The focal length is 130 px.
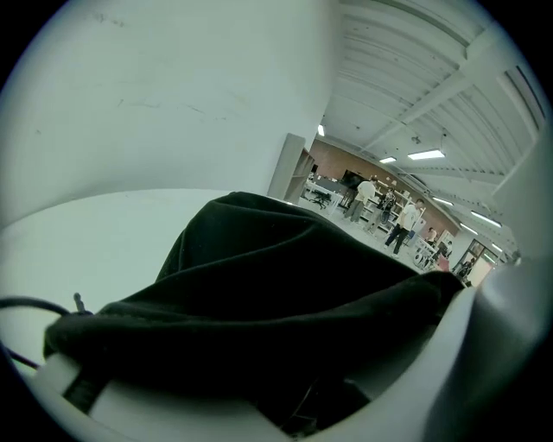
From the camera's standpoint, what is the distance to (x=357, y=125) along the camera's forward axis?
2927 mm

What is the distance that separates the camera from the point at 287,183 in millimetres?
935

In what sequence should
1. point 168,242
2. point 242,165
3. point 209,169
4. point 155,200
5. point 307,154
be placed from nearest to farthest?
point 168,242, point 155,200, point 209,169, point 242,165, point 307,154

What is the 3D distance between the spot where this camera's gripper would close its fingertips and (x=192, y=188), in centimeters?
42.0

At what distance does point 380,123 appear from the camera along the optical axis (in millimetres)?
2252

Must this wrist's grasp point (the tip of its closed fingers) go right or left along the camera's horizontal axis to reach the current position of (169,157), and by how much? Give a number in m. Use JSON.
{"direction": "left", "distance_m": 0.283}

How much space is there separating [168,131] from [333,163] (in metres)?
5.32

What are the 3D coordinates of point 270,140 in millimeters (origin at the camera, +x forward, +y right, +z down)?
(664, -39, -447)

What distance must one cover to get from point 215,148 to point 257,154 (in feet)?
0.93

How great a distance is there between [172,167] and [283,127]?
705mm

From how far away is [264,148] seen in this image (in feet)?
2.17

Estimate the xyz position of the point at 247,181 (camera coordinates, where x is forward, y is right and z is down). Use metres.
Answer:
(0.676, -0.158, -0.206)

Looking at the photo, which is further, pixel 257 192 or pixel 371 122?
pixel 371 122

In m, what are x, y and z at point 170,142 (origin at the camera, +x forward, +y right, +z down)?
(0.242, -0.263, -0.194)

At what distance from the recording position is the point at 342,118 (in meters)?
2.97

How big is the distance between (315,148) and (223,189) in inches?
202.20

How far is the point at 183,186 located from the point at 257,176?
1.489 ft

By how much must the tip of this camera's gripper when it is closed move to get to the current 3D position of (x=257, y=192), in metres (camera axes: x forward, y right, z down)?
(0.749, -0.136, -0.236)

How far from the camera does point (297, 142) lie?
81.1 cm

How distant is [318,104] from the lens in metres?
1.05

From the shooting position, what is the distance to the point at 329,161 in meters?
4.56

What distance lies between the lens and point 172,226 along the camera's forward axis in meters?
0.16

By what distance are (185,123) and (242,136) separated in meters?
0.25

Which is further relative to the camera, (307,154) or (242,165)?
(307,154)

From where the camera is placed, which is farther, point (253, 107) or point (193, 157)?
point (253, 107)

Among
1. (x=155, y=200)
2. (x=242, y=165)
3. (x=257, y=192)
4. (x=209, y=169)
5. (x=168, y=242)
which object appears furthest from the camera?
(x=257, y=192)
